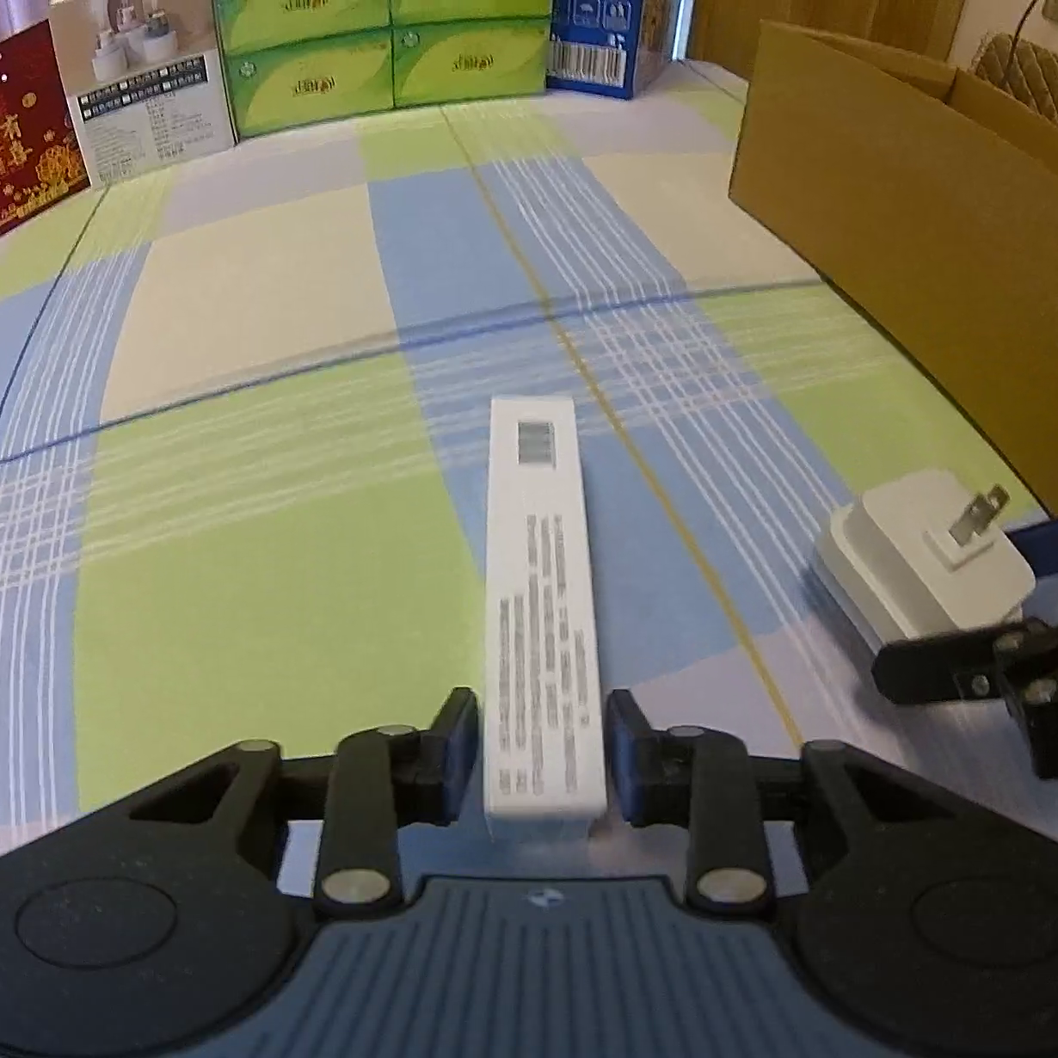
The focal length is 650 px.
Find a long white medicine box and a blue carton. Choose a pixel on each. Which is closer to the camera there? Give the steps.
Long white medicine box: at (545, 601), depth ≈ 14.5 cm
Blue carton: at (592, 42), depth ≈ 42.5 cm
Comparison: 14.5 < 42.5
Answer: long white medicine box
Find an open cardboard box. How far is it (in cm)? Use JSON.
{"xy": [987, 257], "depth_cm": 21.1}
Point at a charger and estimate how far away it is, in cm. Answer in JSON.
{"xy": [918, 560], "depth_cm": 15.6}
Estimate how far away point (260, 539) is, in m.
0.207
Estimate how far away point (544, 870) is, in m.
0.153
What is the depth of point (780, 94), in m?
0.276
